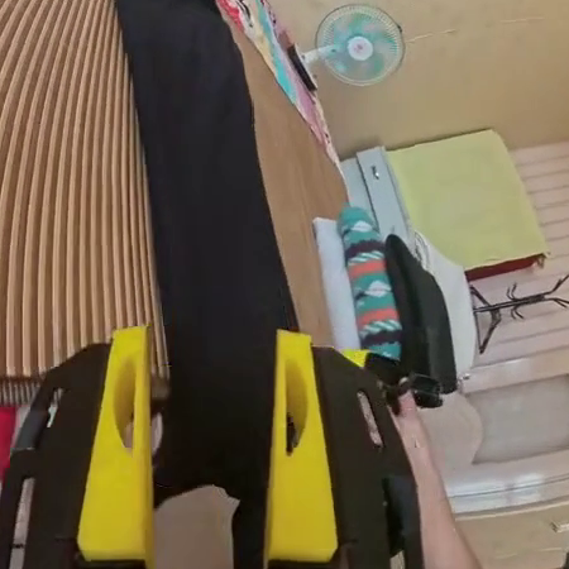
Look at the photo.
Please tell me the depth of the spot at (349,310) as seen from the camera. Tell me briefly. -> 0.90 m.
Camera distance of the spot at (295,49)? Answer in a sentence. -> The spot at (295,49) sits about 1.73 m away.
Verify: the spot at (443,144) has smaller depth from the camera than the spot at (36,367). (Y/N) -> N
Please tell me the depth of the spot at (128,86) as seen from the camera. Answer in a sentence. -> I'd estimate 0.33 m.
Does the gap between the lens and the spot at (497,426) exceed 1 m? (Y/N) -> Y
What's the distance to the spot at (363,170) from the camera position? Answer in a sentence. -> That's 2.96 m.
